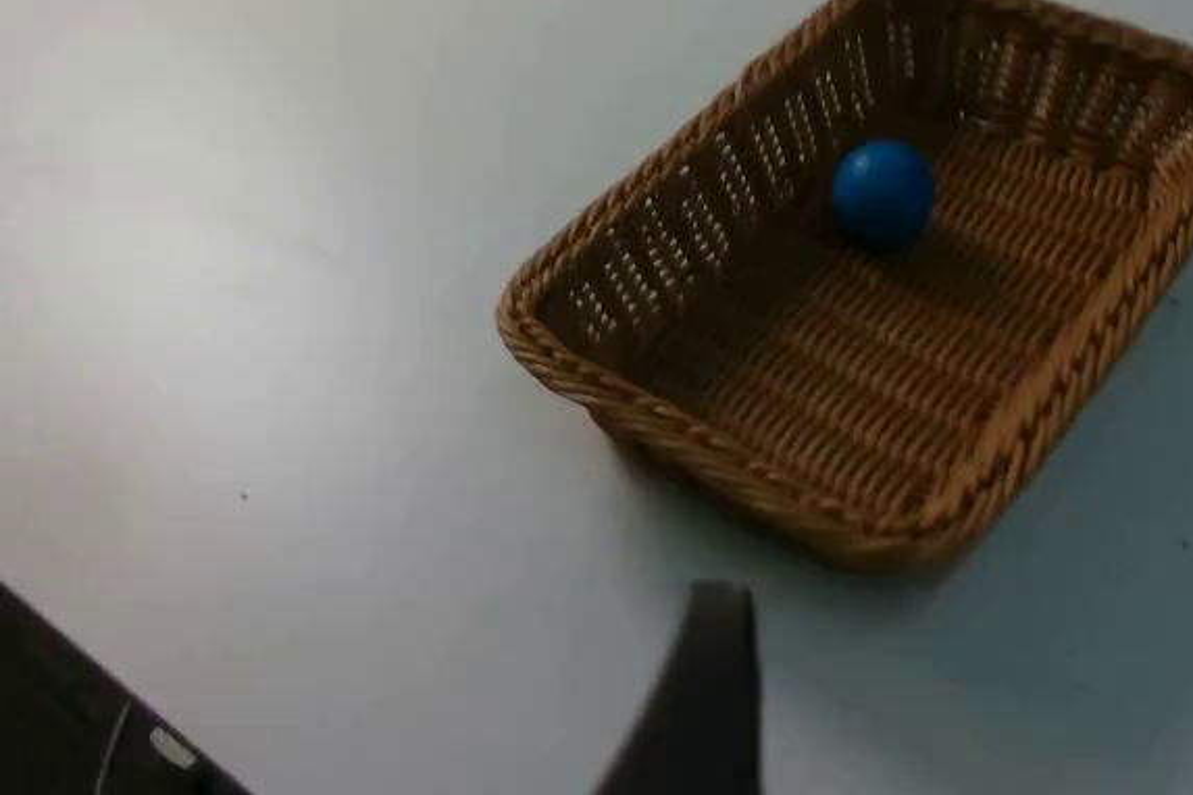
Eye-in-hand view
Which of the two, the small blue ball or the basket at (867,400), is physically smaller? the small blue ball
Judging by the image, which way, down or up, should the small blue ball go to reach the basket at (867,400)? down
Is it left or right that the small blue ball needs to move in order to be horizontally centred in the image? left
